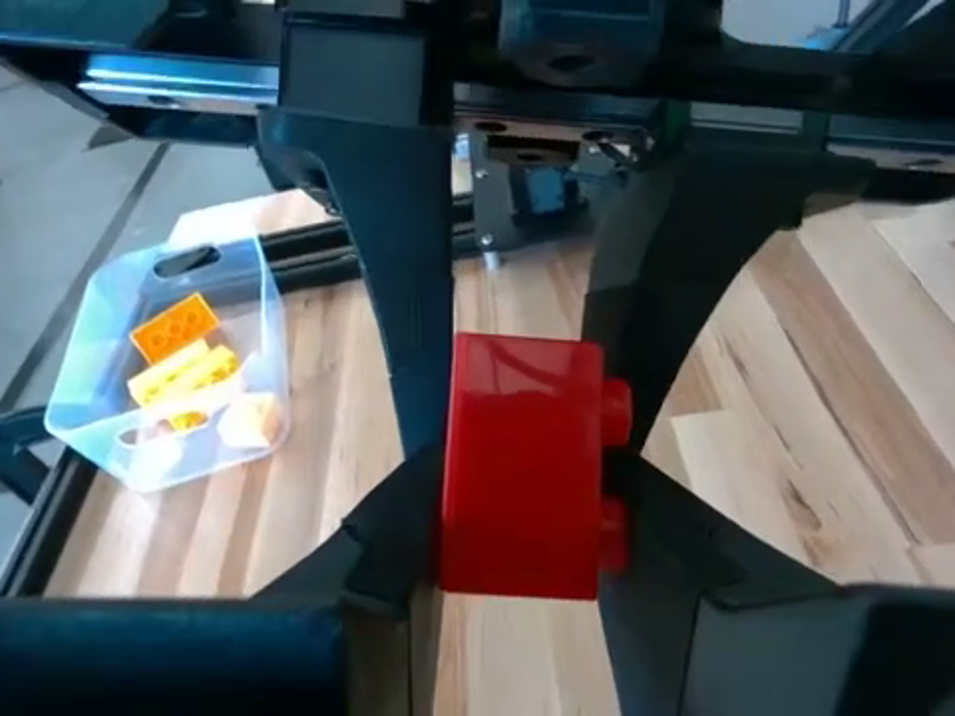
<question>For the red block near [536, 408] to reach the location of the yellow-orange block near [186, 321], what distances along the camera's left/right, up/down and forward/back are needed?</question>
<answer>Left by 234 mm, up by 41 mm and forward by 449 mm.</answer>
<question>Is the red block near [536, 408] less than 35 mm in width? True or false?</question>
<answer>True.</answer>
